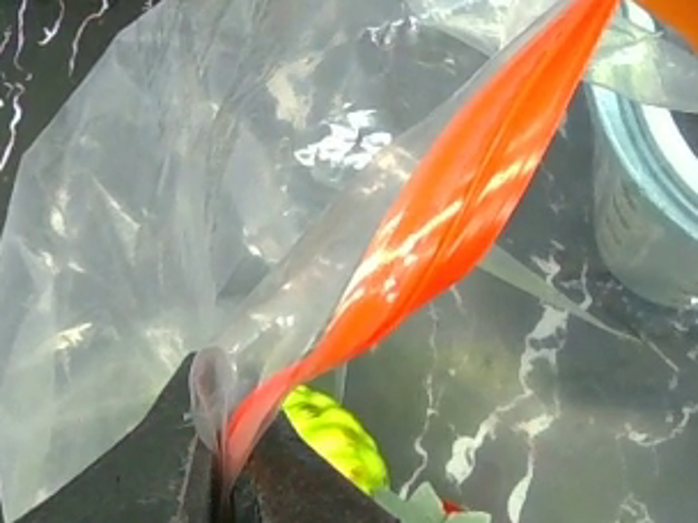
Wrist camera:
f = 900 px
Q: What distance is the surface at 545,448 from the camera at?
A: 40.0 cm.
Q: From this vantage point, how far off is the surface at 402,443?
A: 40.4 cm.
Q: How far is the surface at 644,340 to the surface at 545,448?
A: 6.4 cm.
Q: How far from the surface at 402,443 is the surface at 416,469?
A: 1.2 cm.
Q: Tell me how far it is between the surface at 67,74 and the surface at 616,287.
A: 28.8 cm.
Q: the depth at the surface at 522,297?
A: 41.6 cm.
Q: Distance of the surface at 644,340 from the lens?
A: 40.8 cm.
